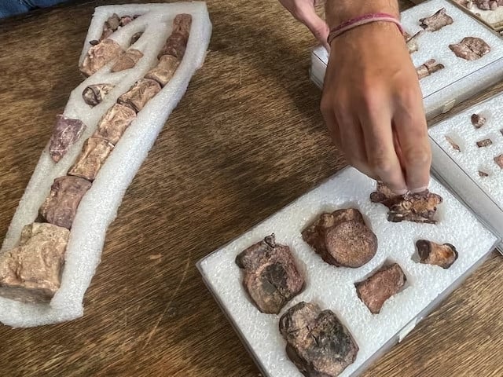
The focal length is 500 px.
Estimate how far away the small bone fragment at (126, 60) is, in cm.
95.6
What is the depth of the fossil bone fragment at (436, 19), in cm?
100.3
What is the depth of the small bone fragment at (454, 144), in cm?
83.4
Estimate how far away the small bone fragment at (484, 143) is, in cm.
82.9
